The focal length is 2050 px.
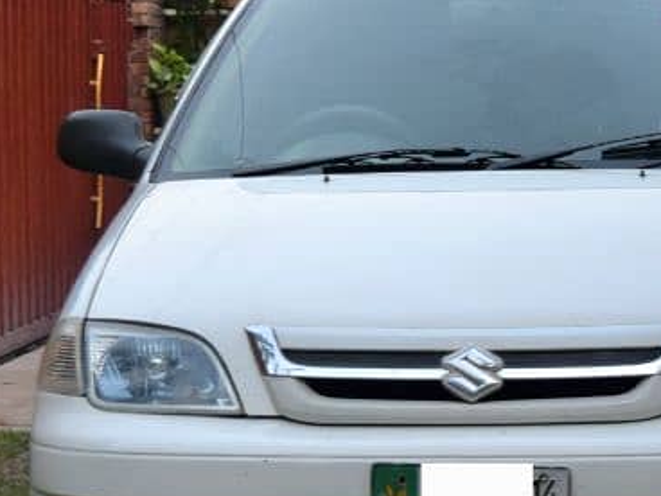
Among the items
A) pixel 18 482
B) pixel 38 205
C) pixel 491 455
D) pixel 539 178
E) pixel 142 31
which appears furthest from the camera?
pixel 142 31

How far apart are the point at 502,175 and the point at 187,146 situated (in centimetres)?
82

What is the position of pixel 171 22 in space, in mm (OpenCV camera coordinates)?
(-1018, -1446, 13258)

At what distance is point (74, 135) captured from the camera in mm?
5246

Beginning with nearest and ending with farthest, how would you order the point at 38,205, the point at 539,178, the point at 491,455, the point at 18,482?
the point at 491,455 < the point at 539,178 < the point at 18,482 < the point at 38,205

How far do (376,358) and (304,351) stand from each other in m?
0.14

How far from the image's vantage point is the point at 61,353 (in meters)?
4.10

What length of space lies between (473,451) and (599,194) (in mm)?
847

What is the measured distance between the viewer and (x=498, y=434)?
3775 millimetres

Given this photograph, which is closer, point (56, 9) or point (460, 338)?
point (460, 338)

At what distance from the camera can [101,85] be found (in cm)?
1181

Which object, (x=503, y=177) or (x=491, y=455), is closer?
(x=491, y=455)

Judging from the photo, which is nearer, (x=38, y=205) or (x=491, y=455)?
(x=491, y=455)

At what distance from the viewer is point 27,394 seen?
345 inches

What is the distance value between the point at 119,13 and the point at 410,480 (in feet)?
29.2

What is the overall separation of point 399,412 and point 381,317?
19 cm

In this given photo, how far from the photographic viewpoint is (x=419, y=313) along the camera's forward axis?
387 centimetres

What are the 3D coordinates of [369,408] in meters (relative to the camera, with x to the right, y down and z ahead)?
(0.07, 0.30, 3.81)

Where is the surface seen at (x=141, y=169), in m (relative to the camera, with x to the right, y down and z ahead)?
(-0.48, -0.20, 5.20)

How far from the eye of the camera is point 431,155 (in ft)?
15.4

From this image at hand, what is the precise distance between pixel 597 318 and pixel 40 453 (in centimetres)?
112

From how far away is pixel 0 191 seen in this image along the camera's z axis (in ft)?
32.2

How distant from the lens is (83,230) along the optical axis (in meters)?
11.5
